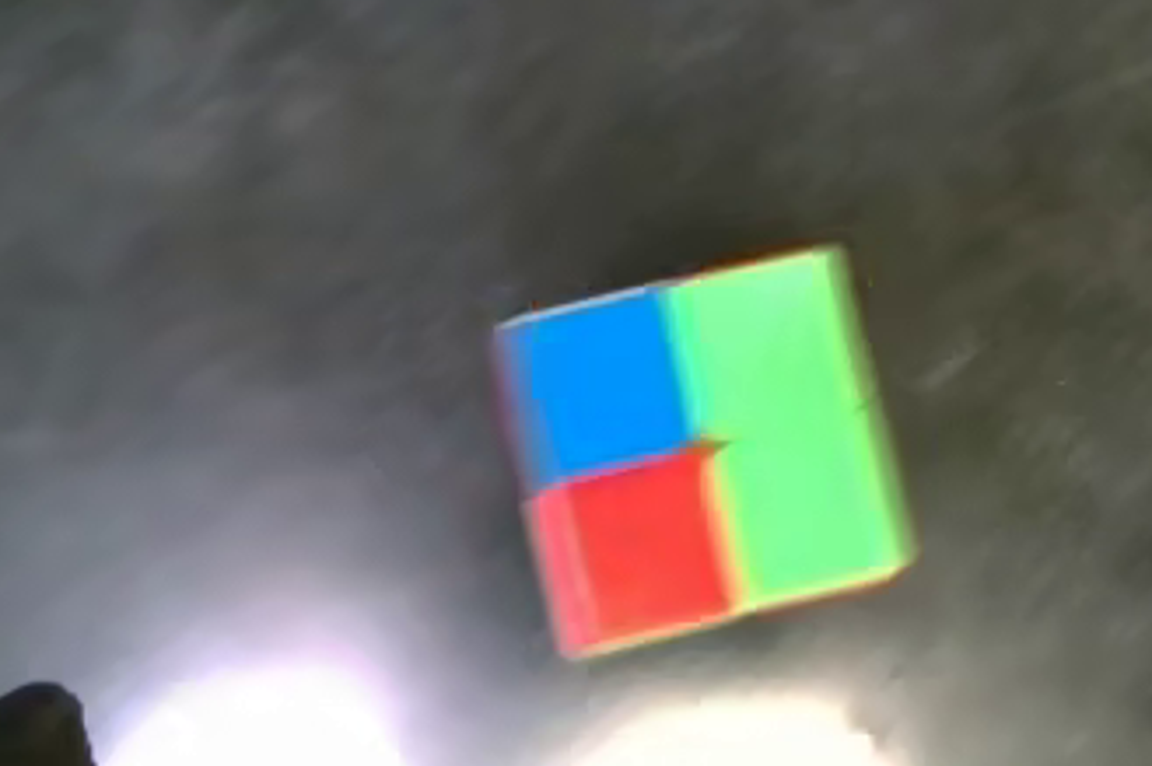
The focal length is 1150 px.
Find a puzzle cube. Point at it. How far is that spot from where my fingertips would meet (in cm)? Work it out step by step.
Where the fingertips would meet: pixel (642, 720), depth: about 9.9 cm
Puzzle cube: pixel (688, 386), depth: about 18.2 cm
Ahead = object depth - fingertip depth = 18.2 - 9.9 = 8.3 cm
Right of the fingertips: about 0.8 cm
Down from the fingertips: about -2.8 cm
Distance = sqrt(ahead^2 + right^2 + down^2) = sqrt(8.3^2 + 0.8^2 + (-2.8)^2) = 8.8 cm
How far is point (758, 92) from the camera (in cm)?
22.4
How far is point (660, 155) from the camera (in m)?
0.223
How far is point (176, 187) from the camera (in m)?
0.221
